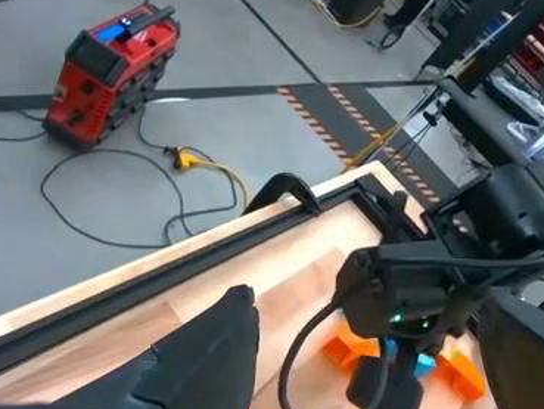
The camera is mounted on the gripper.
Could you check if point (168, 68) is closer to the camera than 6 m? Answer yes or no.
yes
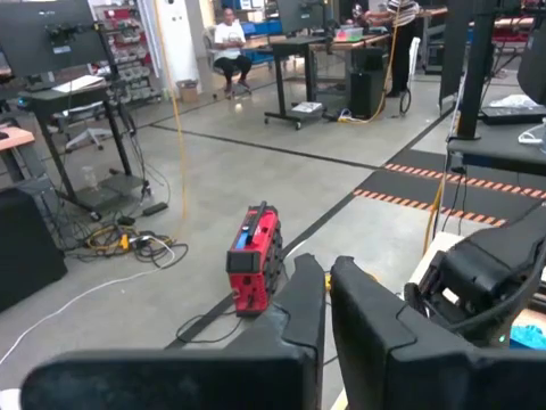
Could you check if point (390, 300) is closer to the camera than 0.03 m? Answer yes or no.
no
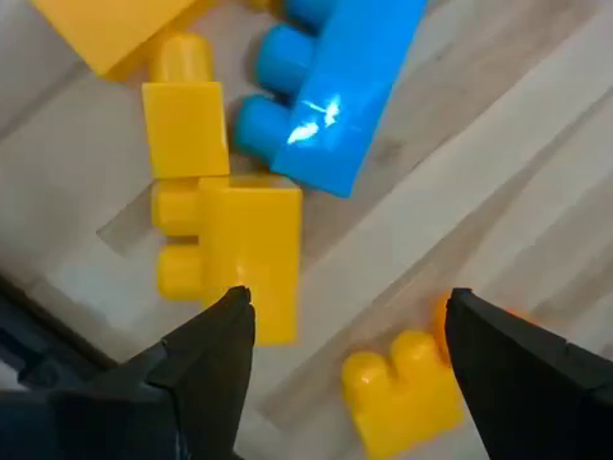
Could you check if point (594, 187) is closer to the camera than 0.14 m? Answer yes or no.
no
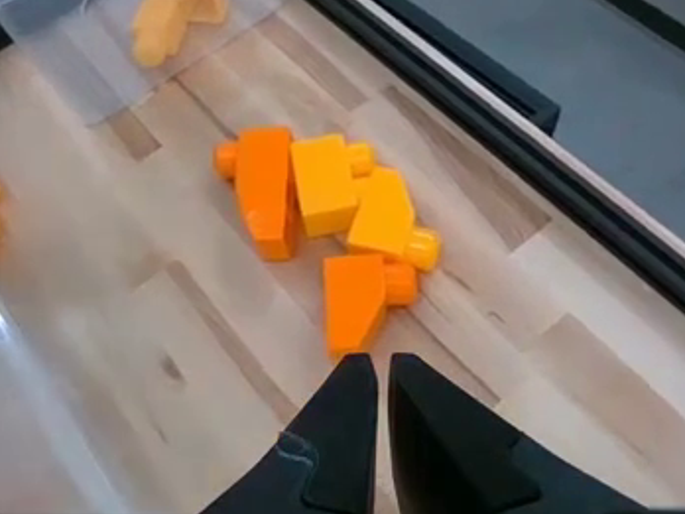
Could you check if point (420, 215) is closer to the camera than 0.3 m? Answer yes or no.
no
